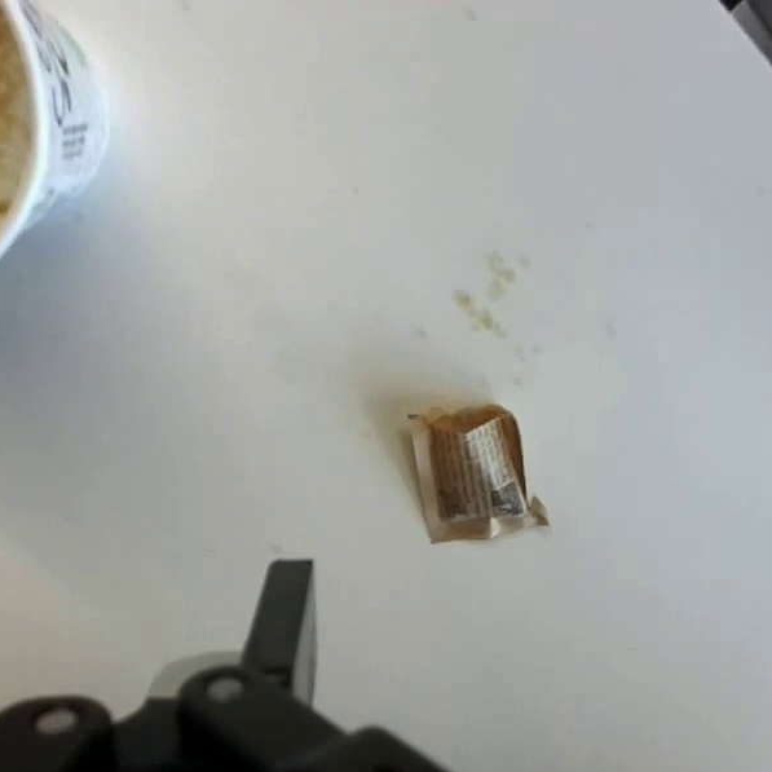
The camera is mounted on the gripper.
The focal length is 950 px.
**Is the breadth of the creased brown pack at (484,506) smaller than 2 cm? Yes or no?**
No.

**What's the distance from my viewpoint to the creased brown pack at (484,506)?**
Roughly 33.0 cm.

